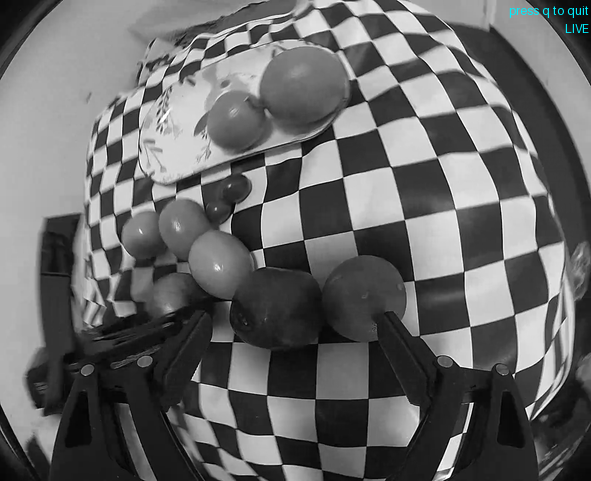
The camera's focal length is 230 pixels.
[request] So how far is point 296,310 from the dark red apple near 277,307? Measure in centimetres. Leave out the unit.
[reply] 1.2
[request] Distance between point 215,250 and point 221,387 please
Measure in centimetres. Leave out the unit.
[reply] 13.1
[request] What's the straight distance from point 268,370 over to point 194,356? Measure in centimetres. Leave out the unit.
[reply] 9.9
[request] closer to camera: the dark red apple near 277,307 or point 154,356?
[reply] point 154,356
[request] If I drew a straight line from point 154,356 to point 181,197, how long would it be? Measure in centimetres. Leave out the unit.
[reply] 21.2
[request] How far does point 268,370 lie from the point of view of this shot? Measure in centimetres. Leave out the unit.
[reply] 16.8
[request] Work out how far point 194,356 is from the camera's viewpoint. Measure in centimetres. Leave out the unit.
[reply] 8.7
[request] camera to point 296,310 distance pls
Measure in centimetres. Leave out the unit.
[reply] 14.0
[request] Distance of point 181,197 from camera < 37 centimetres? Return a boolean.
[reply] True
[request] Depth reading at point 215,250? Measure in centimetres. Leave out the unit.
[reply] 18.1
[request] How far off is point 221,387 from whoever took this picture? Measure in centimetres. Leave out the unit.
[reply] 18.3
